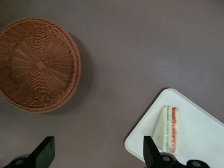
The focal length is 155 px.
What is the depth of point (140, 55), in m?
0.50
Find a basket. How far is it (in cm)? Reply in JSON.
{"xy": [34, 64], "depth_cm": 50.7}
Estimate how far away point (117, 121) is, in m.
0.53
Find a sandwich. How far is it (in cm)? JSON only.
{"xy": [169, 129], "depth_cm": 46.1}
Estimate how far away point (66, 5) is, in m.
0.50
